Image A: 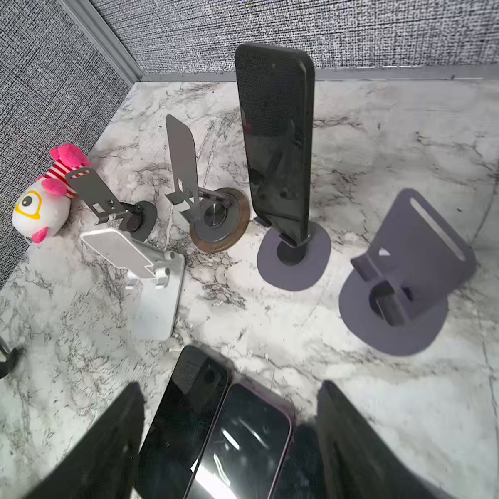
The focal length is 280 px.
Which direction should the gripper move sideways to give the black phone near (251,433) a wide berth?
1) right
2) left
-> 2
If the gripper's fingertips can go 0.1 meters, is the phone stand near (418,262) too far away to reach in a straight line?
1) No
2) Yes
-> 2
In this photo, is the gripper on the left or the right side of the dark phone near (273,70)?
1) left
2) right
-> 1
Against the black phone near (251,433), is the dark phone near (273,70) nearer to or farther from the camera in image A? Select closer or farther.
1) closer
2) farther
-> 1
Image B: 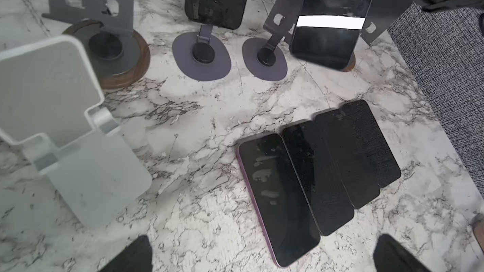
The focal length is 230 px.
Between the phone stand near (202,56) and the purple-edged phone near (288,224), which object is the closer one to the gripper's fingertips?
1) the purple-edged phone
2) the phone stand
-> 1
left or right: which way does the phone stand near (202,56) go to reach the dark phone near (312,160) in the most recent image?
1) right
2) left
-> 1
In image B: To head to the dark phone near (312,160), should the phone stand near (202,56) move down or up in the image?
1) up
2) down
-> 2
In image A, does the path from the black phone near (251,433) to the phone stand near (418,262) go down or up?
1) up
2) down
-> 1
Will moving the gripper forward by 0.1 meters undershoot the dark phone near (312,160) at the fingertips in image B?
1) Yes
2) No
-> 1
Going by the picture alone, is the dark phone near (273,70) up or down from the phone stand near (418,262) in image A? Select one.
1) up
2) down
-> 1
